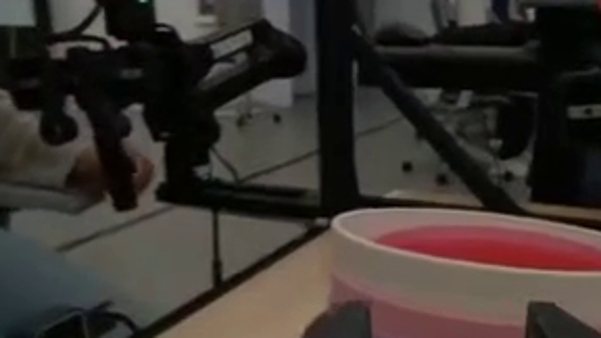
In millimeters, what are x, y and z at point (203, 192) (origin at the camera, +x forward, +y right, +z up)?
(947, -129, -34)

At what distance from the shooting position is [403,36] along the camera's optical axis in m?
1.132

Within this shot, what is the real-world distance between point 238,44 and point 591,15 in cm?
52.7

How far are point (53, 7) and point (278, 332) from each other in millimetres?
5564

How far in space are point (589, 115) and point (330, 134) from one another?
0.358m

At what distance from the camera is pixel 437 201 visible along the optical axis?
86.3 cm

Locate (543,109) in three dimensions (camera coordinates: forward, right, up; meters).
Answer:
(1.074, 0.396, 0.097)

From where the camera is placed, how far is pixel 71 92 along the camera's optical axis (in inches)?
30.75

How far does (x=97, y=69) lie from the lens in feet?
2.583

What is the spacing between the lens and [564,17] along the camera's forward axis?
1009 mm

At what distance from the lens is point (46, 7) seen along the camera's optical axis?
18.402 feet

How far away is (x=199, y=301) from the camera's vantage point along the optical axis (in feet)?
2.065

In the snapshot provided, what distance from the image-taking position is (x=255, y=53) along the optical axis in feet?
3.414

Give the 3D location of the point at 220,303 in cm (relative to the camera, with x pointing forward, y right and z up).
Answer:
(62.1, -7.1, -12.3)

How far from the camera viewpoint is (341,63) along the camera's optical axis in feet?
2.661
